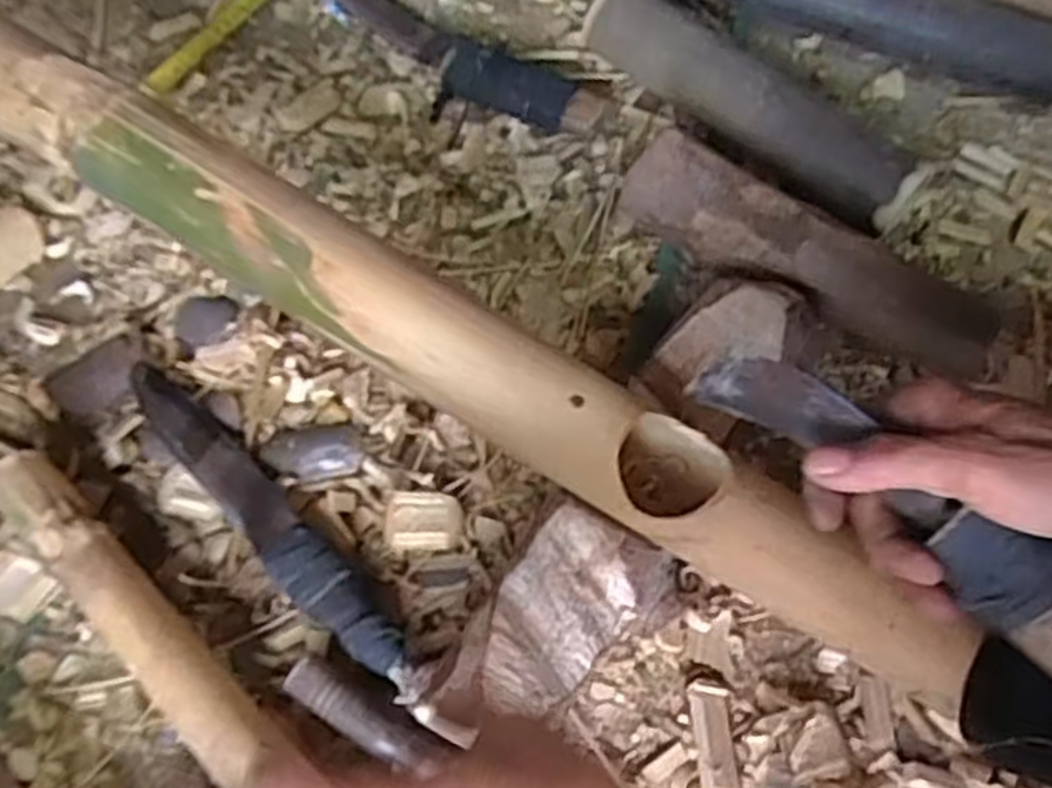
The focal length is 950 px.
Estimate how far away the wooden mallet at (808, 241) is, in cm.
61.5
